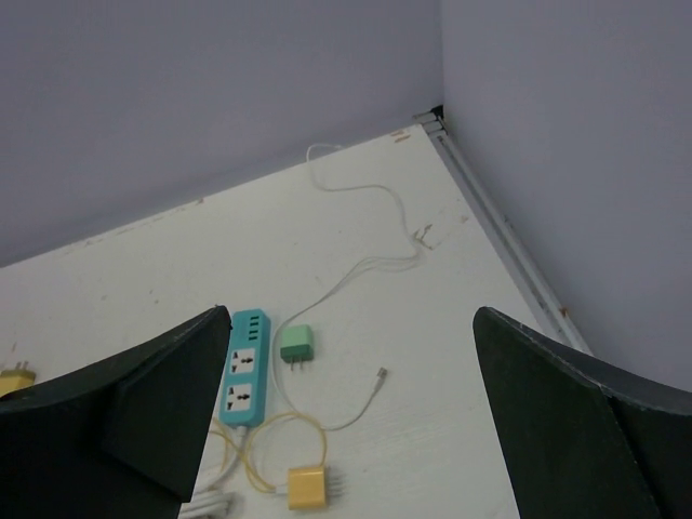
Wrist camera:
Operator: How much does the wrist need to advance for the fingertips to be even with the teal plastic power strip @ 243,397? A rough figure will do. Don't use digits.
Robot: five inches
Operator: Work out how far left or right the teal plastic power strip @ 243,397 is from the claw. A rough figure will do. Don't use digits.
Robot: left: five inches
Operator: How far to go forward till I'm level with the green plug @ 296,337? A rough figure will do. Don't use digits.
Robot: eight inches
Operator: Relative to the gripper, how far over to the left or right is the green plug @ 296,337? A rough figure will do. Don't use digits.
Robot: left: three inches
